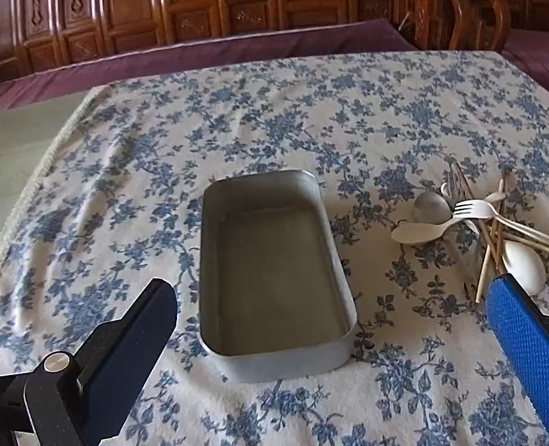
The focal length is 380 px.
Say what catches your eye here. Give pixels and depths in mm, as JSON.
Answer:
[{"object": "floral tablecloth", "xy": [308, 422], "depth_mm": 274}, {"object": "empty rectangular metal tin", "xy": [270, 266], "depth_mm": 388}]

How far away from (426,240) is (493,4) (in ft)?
2.738

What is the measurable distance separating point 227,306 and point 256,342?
4.8cm

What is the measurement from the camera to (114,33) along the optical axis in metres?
1.291

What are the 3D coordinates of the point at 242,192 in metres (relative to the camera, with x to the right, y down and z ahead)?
(-0.036, -0.033, 0.425)

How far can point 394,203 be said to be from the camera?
1.426 feet

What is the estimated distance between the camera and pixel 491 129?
523mm

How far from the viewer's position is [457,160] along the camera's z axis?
1.572 feet

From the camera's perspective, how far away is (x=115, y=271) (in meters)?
0.404

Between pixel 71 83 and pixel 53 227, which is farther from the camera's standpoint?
pixel 71 83

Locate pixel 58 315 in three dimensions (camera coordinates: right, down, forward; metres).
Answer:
(-0.239, 0.107, 0.366)

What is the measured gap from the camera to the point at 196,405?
0.293 metres

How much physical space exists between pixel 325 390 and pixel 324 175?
11.02 inches

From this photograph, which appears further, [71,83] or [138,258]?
[71,83]

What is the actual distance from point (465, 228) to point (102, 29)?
1.485 meters

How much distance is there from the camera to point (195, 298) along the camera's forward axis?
370 millimetres

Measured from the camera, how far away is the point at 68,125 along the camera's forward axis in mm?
660

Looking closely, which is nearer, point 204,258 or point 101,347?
point 101,347
